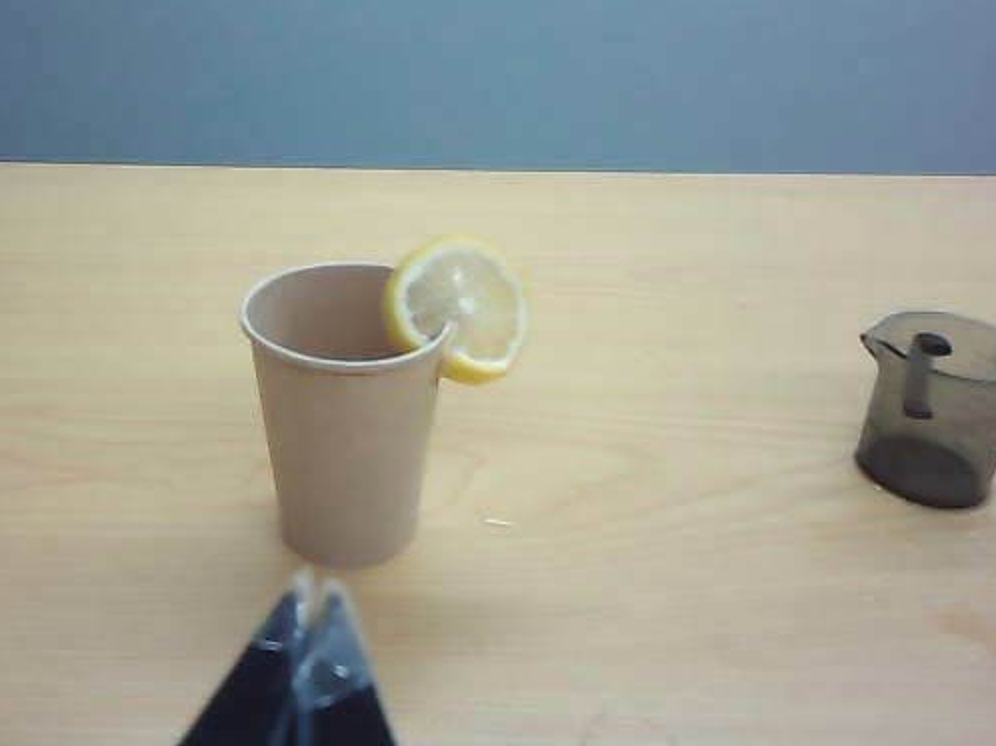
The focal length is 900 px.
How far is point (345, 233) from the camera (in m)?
0.614
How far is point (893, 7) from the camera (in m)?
0.682
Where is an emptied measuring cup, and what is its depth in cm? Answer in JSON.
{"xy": [945, 397], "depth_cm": 34.7}
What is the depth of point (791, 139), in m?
0.726
